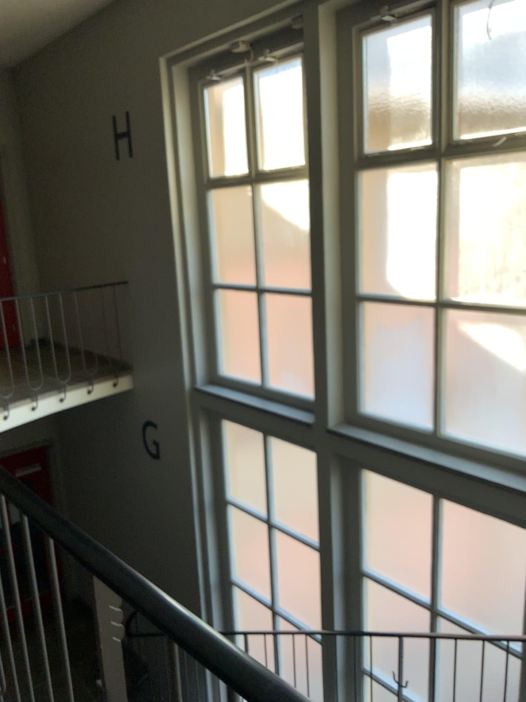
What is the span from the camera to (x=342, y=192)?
151 inches

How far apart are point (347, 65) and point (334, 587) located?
11.9 ft

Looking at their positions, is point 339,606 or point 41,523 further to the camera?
point 339,606

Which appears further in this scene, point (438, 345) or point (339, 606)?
point (339, 606)

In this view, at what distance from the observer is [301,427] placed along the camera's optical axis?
4.44 metres

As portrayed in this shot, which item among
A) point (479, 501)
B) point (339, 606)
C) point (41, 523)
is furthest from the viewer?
point (339, 606)

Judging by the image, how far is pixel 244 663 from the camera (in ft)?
2.48

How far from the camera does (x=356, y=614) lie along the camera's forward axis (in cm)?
443

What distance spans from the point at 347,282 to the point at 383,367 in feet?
2.17

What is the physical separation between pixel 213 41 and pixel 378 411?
9.63ft

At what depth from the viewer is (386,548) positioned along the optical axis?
4.41m

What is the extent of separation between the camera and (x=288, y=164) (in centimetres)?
435

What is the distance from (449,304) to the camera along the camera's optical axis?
3.44 metres

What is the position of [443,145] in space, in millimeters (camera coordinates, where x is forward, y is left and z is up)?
(3297, -1004, 1137)

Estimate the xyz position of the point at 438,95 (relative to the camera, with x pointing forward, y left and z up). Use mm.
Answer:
(3264, -964, 1398)

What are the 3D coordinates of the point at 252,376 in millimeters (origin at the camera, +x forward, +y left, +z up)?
(4855, 99, -220)

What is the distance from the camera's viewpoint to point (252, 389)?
15.9 ft

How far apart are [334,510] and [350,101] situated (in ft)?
9.27

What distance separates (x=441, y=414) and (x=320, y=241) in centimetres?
136

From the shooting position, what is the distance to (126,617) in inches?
40.7

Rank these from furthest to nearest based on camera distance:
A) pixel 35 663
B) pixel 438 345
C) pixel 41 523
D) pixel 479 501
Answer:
1. pixel 438 345
2. pixel 479 501
3. pixel 35 663
4. pixel 41 523

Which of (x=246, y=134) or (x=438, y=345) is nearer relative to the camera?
(x=438, y=345)

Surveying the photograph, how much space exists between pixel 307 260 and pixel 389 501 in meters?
1.90
